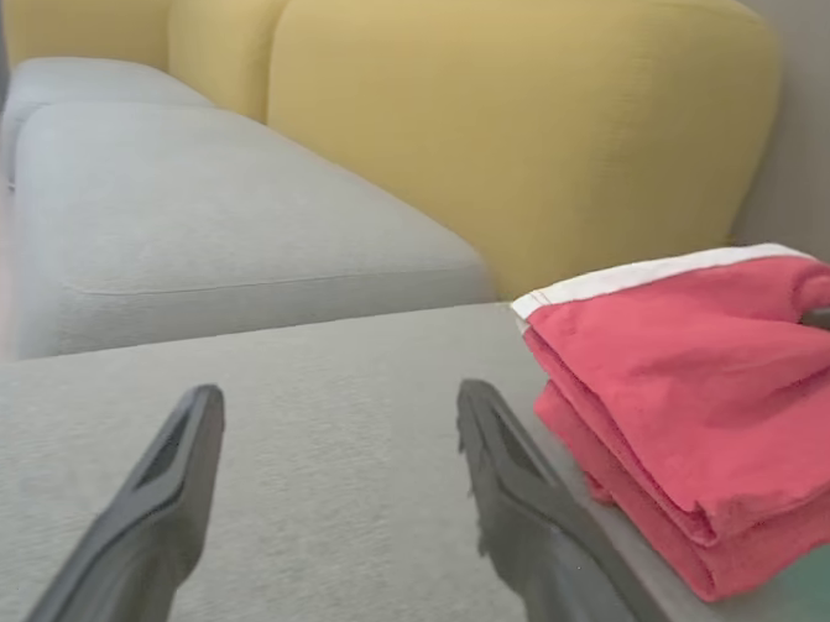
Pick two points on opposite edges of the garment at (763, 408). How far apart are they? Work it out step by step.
Physical span ~ 14.5 cm
Edges: (699, 254), (821, 545)
Span in pixels = sqrt((821 - 699)**2 + (545 - 254)**2) = 316 px
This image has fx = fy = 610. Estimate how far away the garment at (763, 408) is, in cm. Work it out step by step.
Distance from the camera = focal length * physical span / span in pixels = 610 * 14.5 / 316 = 28.0 cm
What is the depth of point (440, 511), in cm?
28.5
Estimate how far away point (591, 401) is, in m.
0.29
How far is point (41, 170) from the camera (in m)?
0.93
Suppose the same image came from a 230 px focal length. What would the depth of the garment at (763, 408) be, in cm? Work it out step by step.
Distance from the camera = focal length * physical span / span in pixels = 230 * 14.5 / 316 = 10.6 cm
